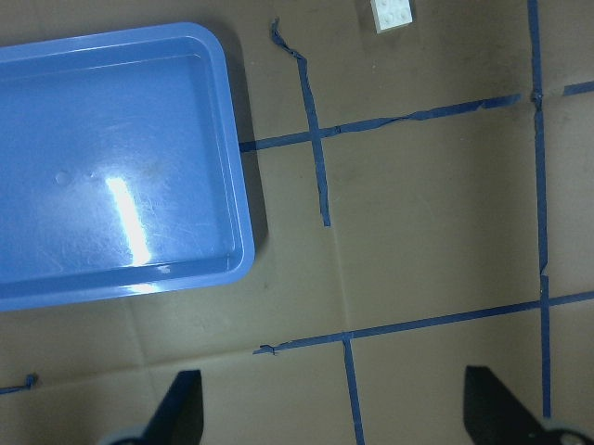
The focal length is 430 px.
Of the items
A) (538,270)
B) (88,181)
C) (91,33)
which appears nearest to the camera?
(91,33)

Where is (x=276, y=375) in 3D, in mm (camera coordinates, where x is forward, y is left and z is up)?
(526, 28, -186)

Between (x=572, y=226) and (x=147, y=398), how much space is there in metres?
0.542

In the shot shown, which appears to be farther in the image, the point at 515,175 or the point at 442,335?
the point at 442,335

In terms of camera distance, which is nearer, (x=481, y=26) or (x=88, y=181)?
(x=481, y=26)

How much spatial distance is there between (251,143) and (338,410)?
0.344m

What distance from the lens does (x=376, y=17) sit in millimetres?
419

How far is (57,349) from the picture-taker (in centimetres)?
51.6

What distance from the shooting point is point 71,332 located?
510 millimetres

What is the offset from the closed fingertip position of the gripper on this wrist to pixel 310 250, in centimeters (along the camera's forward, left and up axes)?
(32.9, -0.1, 2.6)

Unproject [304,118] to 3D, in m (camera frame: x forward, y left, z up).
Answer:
(0.454, -0.006, 0.110)

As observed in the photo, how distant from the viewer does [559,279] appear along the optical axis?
0.501 meters

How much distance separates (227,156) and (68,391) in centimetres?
36.1

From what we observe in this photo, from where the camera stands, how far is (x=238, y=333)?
1.681 feet

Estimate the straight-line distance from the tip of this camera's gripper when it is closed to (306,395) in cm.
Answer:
40.4

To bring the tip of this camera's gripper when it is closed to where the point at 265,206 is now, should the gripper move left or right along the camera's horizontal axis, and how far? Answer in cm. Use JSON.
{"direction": "left", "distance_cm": 4.8}

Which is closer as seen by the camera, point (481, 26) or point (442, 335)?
point (481, 26)

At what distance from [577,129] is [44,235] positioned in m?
0.594

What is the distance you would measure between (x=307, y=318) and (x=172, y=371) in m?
0.178

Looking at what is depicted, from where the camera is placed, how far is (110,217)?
47.6 cm

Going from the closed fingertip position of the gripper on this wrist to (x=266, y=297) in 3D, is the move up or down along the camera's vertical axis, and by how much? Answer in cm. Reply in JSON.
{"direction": "down", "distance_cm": 2.9}

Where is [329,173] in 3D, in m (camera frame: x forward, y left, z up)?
(0.469, -0.034, 0.053)

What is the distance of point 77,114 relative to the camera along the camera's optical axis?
450 mm

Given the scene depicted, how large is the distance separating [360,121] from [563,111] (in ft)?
0.709

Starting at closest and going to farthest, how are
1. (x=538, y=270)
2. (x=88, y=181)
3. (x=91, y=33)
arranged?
(x=91, y=33) < (x=88, y=181) < (x=538, y=270)

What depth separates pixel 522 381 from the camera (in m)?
0.533

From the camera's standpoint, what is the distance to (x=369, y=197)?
0.475 metres
